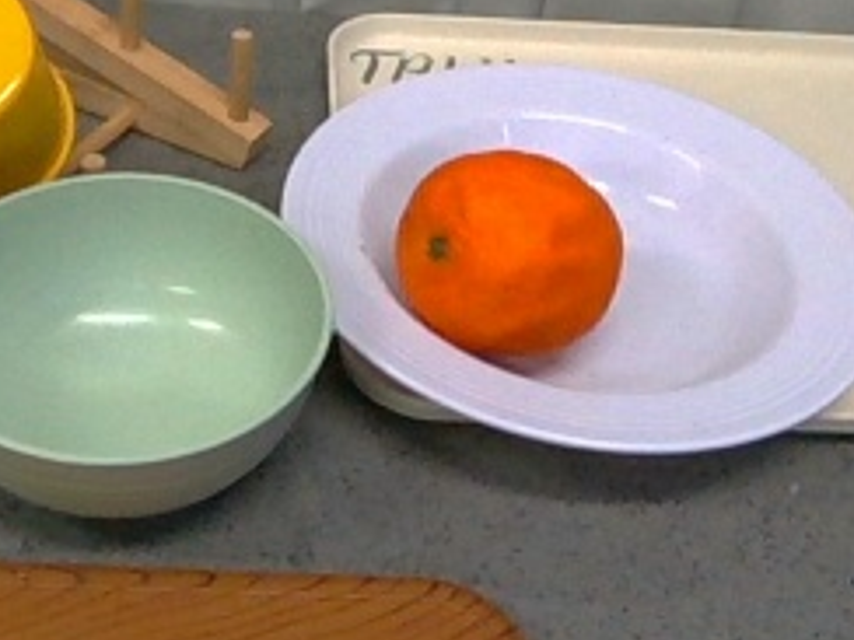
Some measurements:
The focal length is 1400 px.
the orange width, estimated: 8.0 cm
